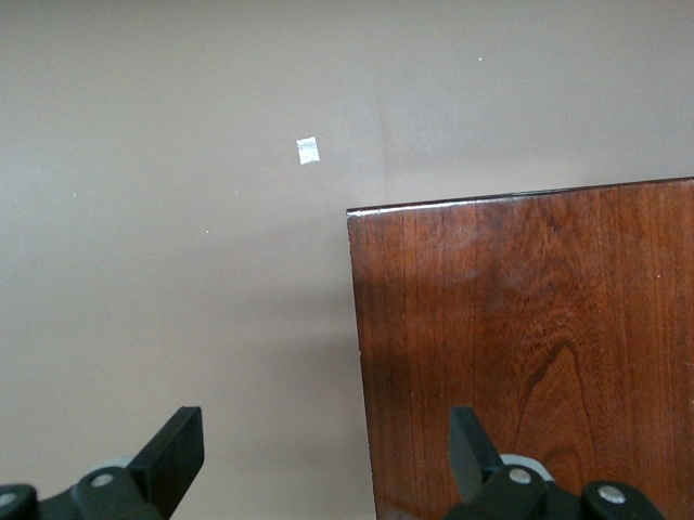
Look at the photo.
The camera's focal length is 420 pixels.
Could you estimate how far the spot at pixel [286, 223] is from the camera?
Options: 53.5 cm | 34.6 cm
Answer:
53.5 cm
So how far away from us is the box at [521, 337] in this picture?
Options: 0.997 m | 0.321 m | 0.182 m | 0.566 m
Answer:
0.321 m
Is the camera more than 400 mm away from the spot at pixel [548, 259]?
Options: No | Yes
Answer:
No
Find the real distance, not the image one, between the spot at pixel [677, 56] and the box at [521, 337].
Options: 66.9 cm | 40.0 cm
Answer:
40.0 cm
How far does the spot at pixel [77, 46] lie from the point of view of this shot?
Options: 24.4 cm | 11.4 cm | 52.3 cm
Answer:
52.3 cm
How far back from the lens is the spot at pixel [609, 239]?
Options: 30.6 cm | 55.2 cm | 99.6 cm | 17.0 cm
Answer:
30.6 cm
